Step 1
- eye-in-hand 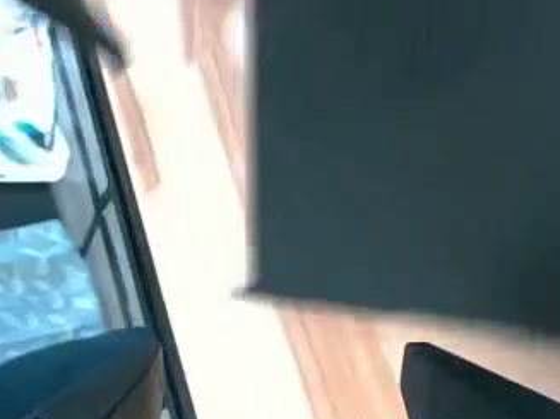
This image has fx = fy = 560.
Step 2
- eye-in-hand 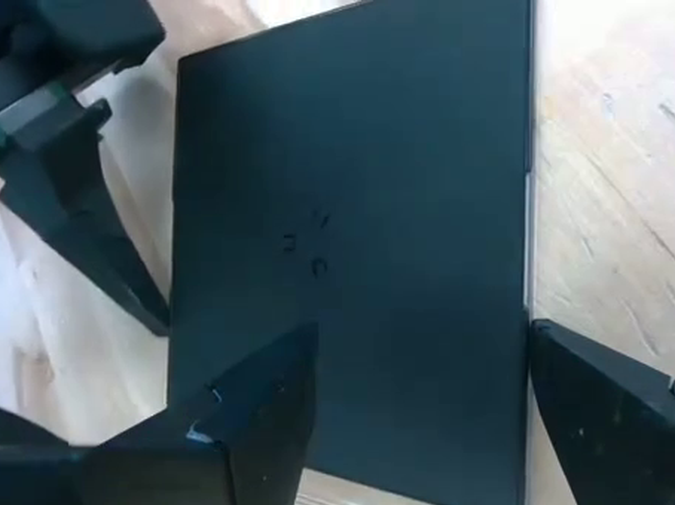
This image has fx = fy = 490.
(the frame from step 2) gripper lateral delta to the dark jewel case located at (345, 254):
left 2.3 cm
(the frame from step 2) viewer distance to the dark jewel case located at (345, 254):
14.1 cm
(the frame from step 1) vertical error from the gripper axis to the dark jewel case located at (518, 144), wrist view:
up 4.2 cm
